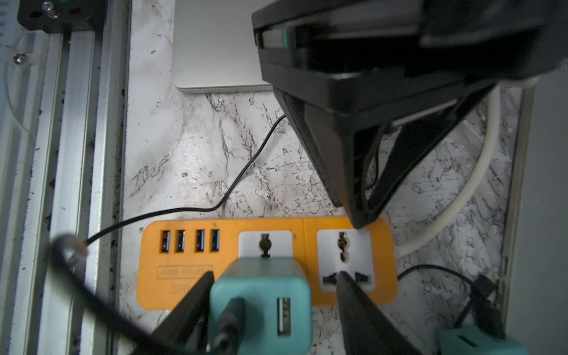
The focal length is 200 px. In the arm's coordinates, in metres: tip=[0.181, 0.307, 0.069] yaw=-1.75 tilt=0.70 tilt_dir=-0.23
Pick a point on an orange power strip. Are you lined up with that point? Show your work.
Orange power strip: pixel (153, 285)
Spot straight below the gripper: (278, 285)
Error right in the image ≈ -0.073 m
Error up in the image ≈ -0.007 m
Image right, in the arm's axes = (cos(yaw), sin(yaw)) = (cos(-1.75), sin(-1.75)) = (-0.178, -0.984)
Image up, in the arm's axes = (-sin(yaw), cos(yaw)) = (0.984, -0.178)
Move = error right * image right + error up * image up = -0.073 * (-0.178, -0.984) + (-0.007) * (0.984, -0.178) = (0.006, 0.073) m
New position = tip + move = (0.181, 0.307) + (0.006, 0.073) = (0.187, 0.380) m
Length of the move = sqrt(0.006^2 + 0.073^2) = 0.073 m
Lined up (within 0.02 m)? 0.073 >= 0.02, so no
